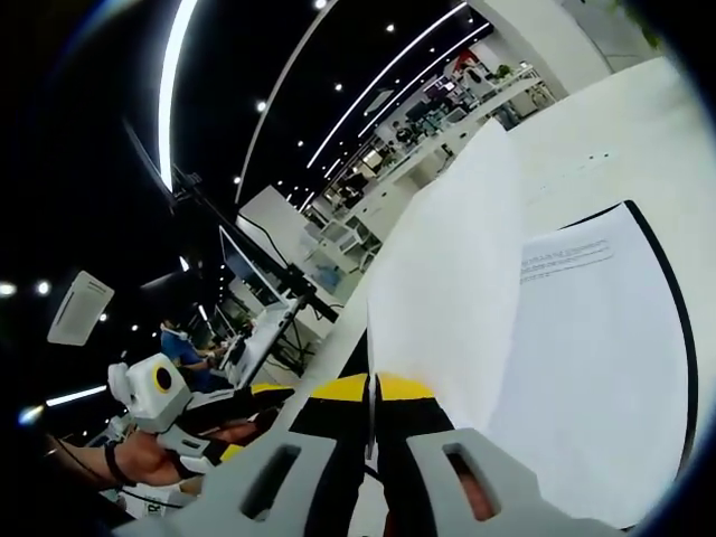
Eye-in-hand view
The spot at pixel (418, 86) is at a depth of 4.7 metres.
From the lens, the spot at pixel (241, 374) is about 0.5 metres away.
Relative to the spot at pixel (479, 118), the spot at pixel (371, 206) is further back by 1.1 metres.
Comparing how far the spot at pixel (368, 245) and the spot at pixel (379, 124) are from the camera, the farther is the spot at pixel (379, 124).
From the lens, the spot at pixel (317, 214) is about 5.4 metres away.
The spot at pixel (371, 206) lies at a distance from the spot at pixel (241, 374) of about 2.5 metres.
